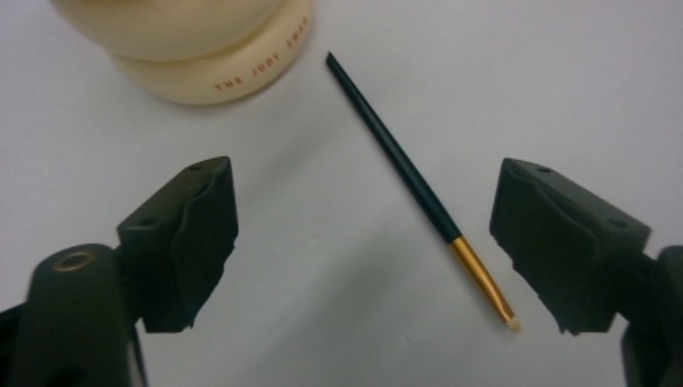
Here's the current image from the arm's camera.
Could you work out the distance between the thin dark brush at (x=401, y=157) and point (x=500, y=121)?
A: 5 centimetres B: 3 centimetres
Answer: A
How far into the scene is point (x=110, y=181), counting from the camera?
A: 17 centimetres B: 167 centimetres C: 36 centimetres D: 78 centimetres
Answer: A
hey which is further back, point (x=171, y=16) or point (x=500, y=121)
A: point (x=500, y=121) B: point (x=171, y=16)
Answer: A
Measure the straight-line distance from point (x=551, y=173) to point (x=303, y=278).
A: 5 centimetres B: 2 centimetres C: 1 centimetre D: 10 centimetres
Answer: D
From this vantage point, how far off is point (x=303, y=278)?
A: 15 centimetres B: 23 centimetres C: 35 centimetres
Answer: A
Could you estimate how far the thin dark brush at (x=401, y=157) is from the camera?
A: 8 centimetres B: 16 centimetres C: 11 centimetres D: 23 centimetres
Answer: B
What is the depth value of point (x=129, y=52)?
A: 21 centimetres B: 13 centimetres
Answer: B
